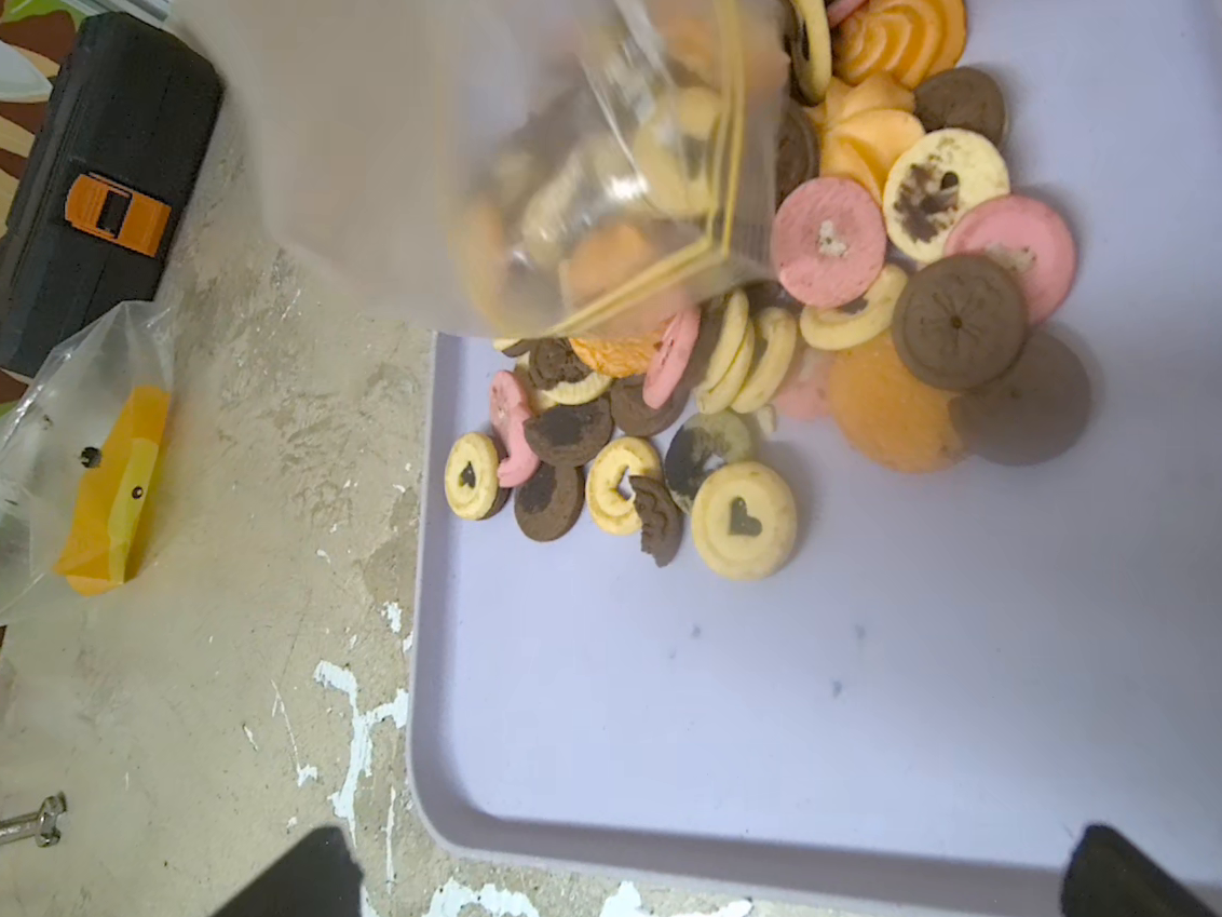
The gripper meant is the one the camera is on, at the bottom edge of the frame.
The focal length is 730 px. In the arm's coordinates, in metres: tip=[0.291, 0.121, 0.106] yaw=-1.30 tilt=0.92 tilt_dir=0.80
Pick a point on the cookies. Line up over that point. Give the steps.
Cookies: at (830, 243)
Spot straight below the gripper: (932, 797)
Gap right in the image ≈ -0.009 m
Gap up in the image ≈ 0.126 m
Image right, in the arm's axes = (cos(yaw), sin(yaw)) = (cos(-1.30), sin(-1.30)) = (0.267, -0.964)
Image up, in the arm's axes = (-sin(yaw), cos(yaw)) = (0.964, 0.267)
Move = gap right · image right + gap up · image up = -0.009 · (0.267, -0.964) + 0.126 · (0.964, 0.267) = (0.119, 0.042) m
Target = tip + move = (0.291, 0.121) + (0.119, 0.042) = (0.410, 0.163) m
Distance to move = √(0.119² + 0.042²) = 0.126 m
Lined up already (within 0.02 m)? 0.126 ≥ 0.02, so no
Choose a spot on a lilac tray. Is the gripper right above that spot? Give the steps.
Lilac tray: at (910, 686)
Spot straight below the gripper: (932, 797)
Gap right in the image ≈ -0.003 m
Gap up in the image ≈ 0.024 m
Image right, in the arm's axes = (cos(yaw), sin(yaw)) = (cos(-1.30), sin(-1.30)) = (0.267, -0.964)
Image up, in the arm's axes = (-sin(yaw), cos(yaw)) = (0.964, 0.267)
Move = gap right · image right + gap up · image up = -0.003 · (0.267, -0.964) + 0.024 · (0.964, 0.267) = (0.022, 0.009) m
Target = tip + move = (0.291, 0.121) + (0.022, 0.009) = (0.313, 0.130) m
Distance to move = √(0.022² + 0.009²) = 0.024 m
Lined up (within 0.02 m)? 0.024 ≥ 0.02, so no
